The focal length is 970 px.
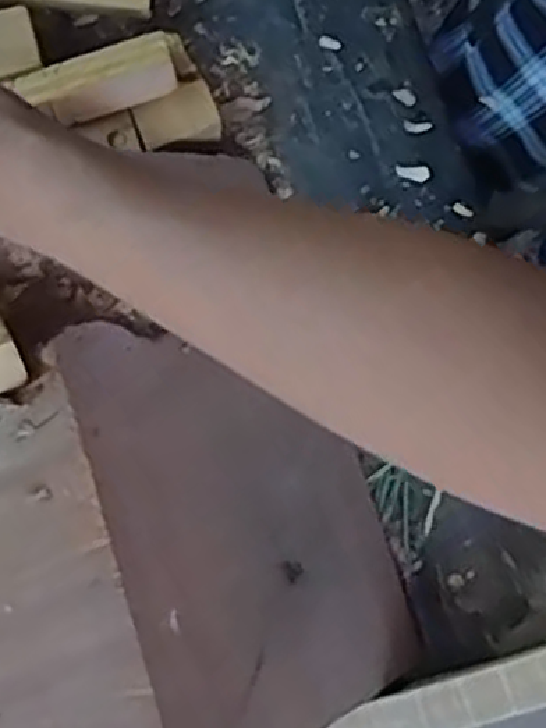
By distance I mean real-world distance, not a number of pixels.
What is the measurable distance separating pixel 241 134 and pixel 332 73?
0.072m

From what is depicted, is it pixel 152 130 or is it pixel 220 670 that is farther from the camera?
pixel 152 130

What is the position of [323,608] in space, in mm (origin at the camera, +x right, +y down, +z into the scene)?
(26, 130, 534)

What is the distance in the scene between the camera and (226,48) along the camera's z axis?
62.4 cm

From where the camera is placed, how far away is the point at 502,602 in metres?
0.596

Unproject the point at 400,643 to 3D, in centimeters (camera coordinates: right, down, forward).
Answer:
(7.1, 15.7, 57.0)

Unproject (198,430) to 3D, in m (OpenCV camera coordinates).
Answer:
(-0.040, 0.034, 0.507)

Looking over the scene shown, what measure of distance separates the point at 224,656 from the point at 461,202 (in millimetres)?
315

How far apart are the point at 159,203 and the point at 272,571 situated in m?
0.287

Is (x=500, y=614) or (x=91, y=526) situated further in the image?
(x=500, y=614)

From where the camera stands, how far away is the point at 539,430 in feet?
0.844

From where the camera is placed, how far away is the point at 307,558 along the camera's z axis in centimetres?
53.7

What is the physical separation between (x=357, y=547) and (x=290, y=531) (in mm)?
59

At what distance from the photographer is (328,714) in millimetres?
512

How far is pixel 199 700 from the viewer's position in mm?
448

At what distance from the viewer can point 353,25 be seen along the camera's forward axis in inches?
24.76

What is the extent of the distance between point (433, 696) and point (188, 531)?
0.170 metres

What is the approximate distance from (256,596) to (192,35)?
36.1cm

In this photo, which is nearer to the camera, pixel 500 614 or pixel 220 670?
pixel 220 670

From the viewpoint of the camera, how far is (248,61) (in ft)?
2.047

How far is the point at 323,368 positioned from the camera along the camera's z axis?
0.274 meters
